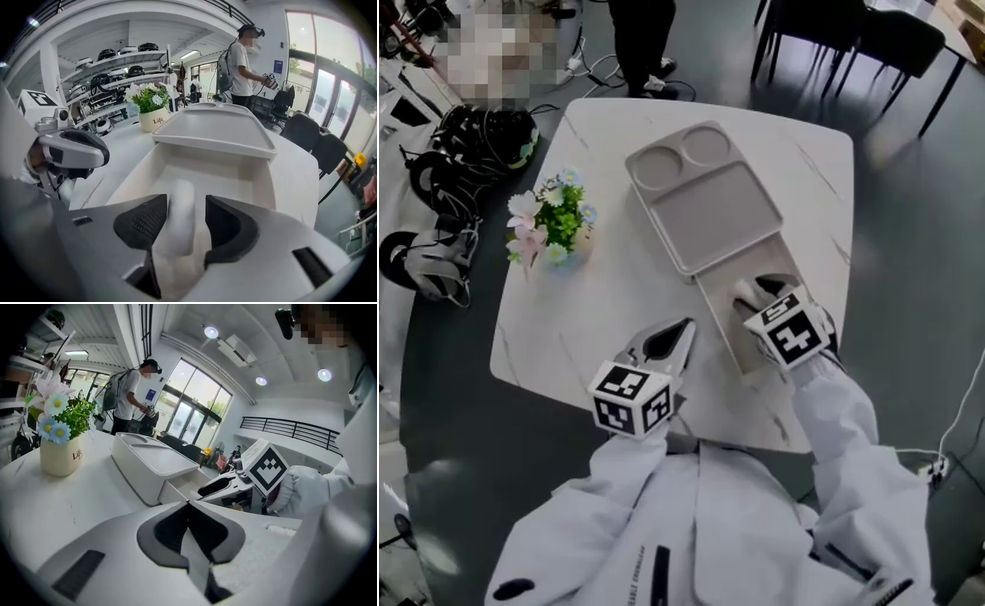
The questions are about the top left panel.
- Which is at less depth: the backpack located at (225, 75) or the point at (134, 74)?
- the backpack located at (225, 75)
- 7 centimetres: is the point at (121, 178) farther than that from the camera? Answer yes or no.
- yes
